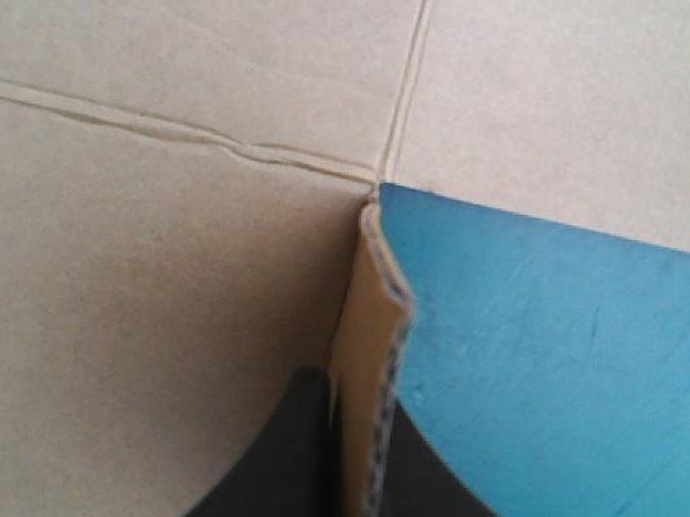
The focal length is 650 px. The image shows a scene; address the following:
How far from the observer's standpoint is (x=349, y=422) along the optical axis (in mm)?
103

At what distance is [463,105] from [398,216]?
29mm

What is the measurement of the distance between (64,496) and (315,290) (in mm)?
85

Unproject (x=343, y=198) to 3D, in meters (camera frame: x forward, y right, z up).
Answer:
(0.152, 0.000, 0.014)

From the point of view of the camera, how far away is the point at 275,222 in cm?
15.2

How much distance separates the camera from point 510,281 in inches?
6.41

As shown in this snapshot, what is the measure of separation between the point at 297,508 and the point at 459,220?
0.311ft

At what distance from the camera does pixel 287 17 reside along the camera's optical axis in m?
0.139

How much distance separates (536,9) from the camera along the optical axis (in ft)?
0.467

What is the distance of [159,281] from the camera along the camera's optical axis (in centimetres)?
15.5

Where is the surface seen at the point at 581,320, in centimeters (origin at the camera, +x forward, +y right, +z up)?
(16.7, 5.9, -1.5)

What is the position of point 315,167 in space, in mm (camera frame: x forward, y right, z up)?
(149, -7, 21)

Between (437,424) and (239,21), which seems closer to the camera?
(239,21)

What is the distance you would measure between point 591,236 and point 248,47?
9.2 centimetres

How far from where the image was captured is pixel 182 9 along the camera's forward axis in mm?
136

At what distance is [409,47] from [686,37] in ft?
0.202

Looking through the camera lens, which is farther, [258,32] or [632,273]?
[632,273]

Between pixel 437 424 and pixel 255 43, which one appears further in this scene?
pixel 437 424

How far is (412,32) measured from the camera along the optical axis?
14.2 centimetres

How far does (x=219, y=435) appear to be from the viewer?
0.169 metres
